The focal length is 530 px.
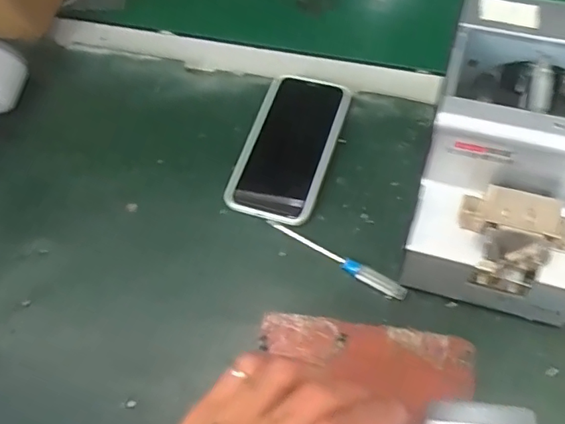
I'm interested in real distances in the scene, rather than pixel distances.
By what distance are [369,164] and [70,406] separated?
1.207ft

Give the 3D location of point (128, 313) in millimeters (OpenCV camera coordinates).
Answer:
(-148, 97, 533)

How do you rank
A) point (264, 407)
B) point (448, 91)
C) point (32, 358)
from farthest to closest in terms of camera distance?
point (32, 358) → point (448, 91) → point (264, 407)

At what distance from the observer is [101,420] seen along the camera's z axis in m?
0.562

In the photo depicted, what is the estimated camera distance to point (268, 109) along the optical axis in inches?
19.59

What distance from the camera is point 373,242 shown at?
1.427ft

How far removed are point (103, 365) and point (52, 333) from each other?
0.238 ft

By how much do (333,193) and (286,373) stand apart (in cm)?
21.0

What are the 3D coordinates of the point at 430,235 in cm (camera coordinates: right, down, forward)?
(9.9, 1.6, 34.6)

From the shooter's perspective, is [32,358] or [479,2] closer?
[479,2]

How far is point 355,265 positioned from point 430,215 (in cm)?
8.9

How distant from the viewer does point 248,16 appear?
1028 mm

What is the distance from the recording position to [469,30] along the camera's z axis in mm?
338

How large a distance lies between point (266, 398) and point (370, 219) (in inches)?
8.28

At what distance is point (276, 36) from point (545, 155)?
858mm

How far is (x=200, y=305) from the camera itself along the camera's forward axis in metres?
0.563

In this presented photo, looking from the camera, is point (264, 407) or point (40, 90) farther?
point (40, 90)

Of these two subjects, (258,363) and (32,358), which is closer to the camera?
(258,363)

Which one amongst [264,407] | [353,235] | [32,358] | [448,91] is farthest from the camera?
[32,358]

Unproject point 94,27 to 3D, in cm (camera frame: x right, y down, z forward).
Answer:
(-20.9, -20.8, 60.0)

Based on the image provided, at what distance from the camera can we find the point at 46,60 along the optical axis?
548 millimetres

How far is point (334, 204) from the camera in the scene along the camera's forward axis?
45.5 cm

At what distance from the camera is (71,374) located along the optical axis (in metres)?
0.524
